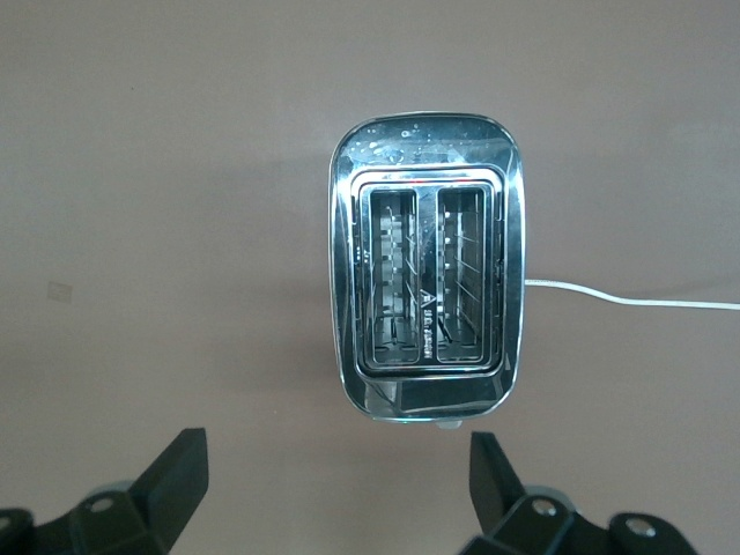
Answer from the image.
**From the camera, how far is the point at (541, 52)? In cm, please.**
The point at (541, 52) sits about 49.6 centimeters away.

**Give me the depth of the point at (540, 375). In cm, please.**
Somewhere near 55.4 centimeters.

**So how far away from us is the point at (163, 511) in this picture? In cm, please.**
It's 11.9 centimeters away.

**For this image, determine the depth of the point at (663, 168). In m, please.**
I'd estimate 0.514 meters.

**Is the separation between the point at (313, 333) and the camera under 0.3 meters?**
no

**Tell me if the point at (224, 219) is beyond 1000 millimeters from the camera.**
no

